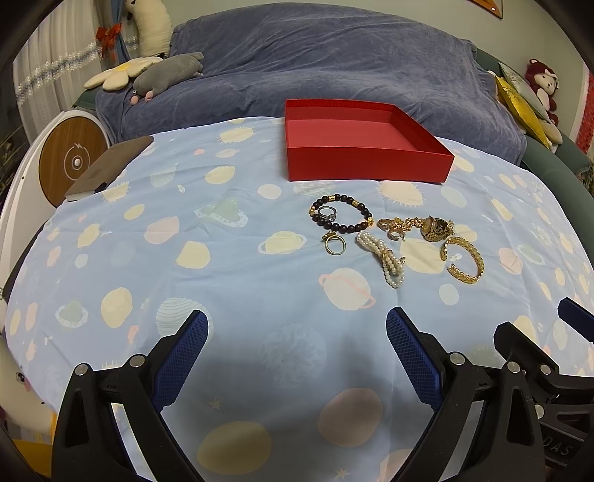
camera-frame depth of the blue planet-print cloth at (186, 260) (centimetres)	20.9
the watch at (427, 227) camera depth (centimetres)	23.0
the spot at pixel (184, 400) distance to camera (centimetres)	12.9
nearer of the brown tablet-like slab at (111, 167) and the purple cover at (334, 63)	brown tablet-like slab
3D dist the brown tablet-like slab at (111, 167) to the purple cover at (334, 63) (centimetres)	110.7
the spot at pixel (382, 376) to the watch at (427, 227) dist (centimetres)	16.9
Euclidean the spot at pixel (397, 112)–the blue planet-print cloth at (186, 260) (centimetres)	47.8
